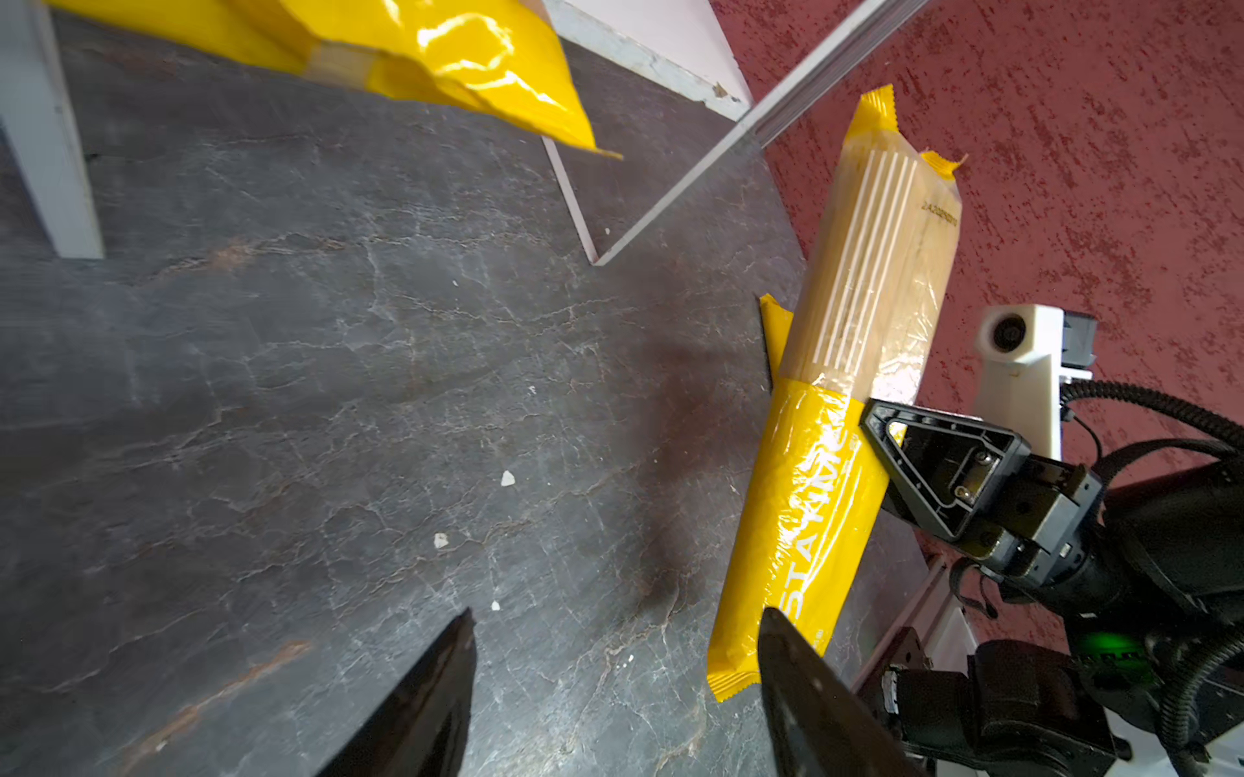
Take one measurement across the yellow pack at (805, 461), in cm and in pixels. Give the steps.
Real size ≈ 27.9 cm
Edges: (740, 689), (900, 135)
Apparent size = √((900 - 740)² + (689 - 135)²) = 577 px
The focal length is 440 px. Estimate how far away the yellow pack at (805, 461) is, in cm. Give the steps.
Distance from the camera = focal length · real size / apparent size = 440 · 27.9 / 577 = 21.3 cm
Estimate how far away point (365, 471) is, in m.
0.211
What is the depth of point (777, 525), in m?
0.232
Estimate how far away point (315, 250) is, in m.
0.231
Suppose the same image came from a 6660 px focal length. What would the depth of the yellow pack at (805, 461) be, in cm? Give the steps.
Distance from the camera = focal length · real size / apparent size = 6660 · 27.9 / 577 = 322.0 cm
